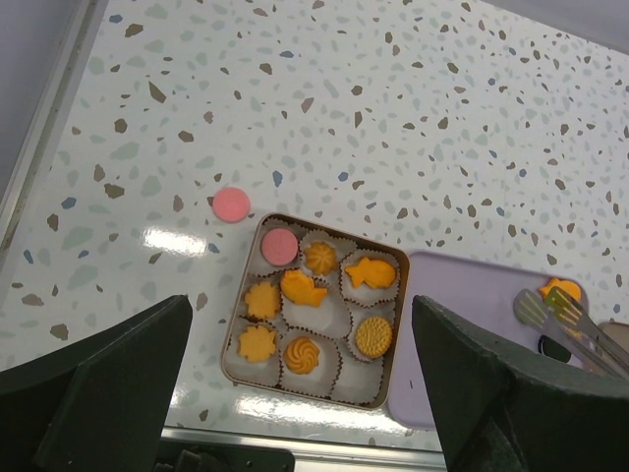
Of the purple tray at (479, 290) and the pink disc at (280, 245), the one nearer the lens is the pink disc.
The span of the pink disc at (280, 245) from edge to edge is 4 cm.
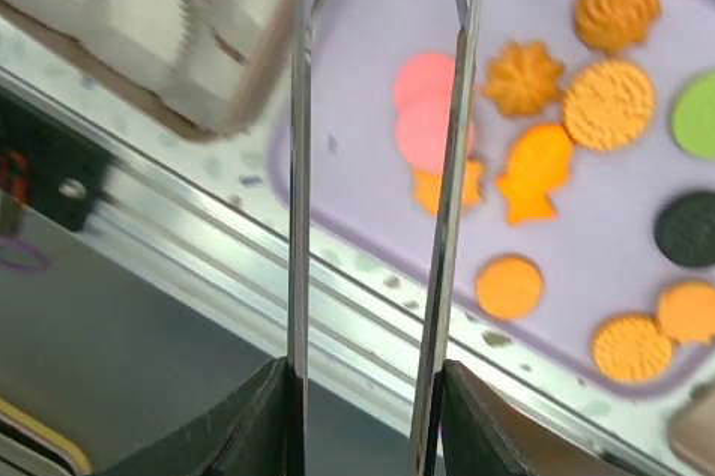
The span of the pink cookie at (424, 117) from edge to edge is 3 cm.
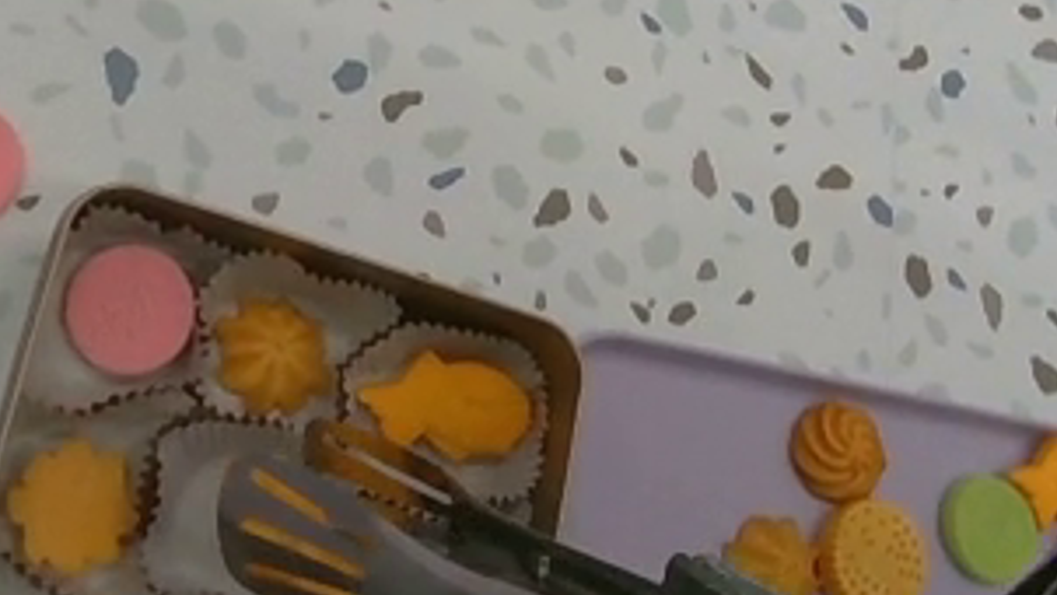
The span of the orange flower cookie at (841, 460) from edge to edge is 4 cm.
